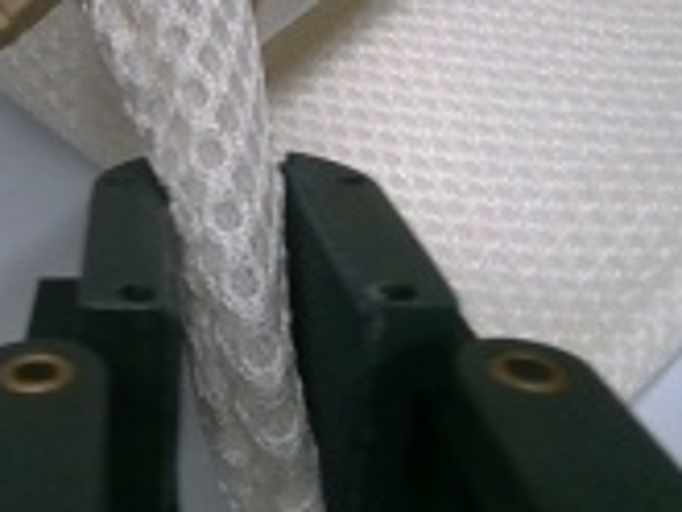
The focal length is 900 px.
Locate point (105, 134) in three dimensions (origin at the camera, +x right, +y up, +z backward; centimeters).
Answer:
(-2.9, 1.5, -10.7)

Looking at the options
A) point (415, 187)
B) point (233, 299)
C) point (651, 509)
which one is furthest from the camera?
point (415, 187)

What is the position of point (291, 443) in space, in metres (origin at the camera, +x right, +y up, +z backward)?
(-0.005, -0.018, -0.088)

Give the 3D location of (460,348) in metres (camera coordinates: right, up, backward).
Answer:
(0.009, -0.007, -0.075)

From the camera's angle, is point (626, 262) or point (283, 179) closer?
point (283, 179)

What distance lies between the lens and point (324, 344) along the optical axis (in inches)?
3.27

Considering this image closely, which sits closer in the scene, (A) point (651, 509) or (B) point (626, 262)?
(A) point (651, 509)

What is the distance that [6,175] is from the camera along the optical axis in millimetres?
133

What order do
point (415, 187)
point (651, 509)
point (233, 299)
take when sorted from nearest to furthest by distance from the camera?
point (651, 509) < point (233, 299) < point (415, 187)

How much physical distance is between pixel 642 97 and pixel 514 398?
0.094m

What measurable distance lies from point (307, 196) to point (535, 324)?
4.1 cm

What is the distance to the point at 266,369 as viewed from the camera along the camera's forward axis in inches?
3.38

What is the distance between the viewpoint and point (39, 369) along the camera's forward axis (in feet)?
0.230

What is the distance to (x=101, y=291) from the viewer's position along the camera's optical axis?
0.243 ft

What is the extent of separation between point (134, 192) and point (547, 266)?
0.059 metres

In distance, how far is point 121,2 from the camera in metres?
0.085

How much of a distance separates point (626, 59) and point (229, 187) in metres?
0.092

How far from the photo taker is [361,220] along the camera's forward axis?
86mm

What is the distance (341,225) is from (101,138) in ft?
0.132

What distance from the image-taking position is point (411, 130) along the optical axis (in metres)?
0.131

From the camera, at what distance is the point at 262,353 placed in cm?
8.6

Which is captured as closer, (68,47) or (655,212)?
(68,47)
